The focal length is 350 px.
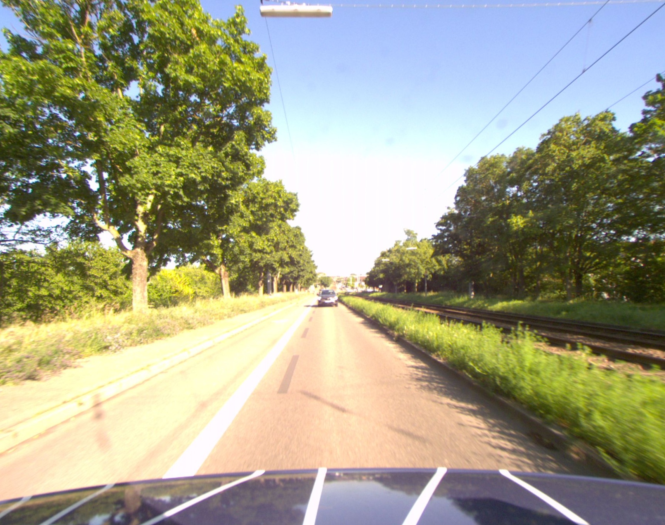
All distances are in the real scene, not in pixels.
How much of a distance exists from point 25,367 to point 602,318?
16857mm

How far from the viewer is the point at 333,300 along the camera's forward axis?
32299 millimetres

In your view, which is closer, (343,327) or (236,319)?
(343,327)

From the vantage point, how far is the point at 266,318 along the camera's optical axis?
66.7 ft

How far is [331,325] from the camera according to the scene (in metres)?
16.1

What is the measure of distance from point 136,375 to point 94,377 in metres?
0.73

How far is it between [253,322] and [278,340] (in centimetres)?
608

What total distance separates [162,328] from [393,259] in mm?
72674

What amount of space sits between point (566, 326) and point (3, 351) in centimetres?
1622

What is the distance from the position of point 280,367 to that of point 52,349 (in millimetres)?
4705

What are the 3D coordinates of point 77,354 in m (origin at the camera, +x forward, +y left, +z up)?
(7.25, 5.47, -1.97)

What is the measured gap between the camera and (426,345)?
7764mm

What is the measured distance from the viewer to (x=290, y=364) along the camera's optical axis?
25.5 feet

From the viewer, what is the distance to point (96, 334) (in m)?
8.28

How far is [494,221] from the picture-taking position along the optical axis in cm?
2844

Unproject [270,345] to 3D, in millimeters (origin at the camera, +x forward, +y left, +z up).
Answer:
(10616, 1928, -2566)

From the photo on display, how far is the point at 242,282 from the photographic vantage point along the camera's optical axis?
6152 centimetres

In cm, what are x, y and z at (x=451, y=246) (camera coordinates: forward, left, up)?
(4259, -1394, 184)

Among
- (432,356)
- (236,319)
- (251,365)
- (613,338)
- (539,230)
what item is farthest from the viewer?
(539,230)

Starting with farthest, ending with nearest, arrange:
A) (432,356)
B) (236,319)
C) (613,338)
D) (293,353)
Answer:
(236,319)
(613,338)
(293,353)
(432,356)

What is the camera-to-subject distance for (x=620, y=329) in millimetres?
11880

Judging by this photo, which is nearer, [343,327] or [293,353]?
[293,353]

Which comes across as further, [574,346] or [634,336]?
[634,336]
